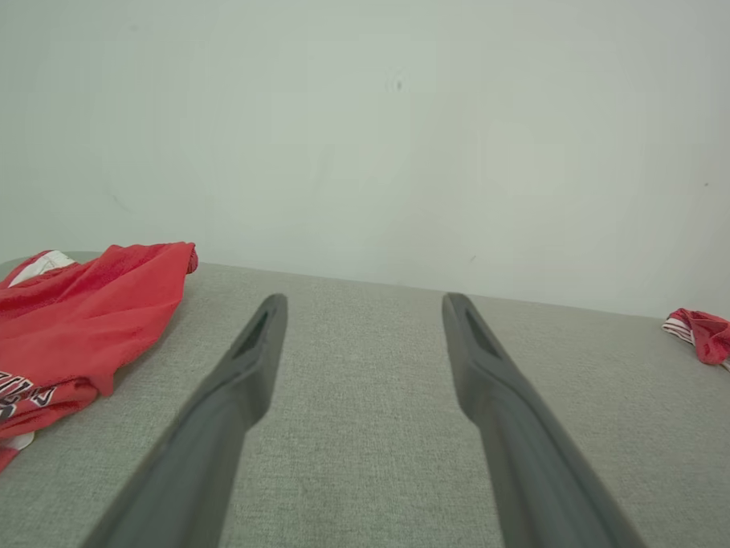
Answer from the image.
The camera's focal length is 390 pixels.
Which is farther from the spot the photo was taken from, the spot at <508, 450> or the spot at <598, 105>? The spot at <598, 105>
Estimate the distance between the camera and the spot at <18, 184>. 21.0 inches
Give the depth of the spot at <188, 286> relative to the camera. 14.8 inches
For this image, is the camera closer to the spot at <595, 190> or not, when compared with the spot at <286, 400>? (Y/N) N
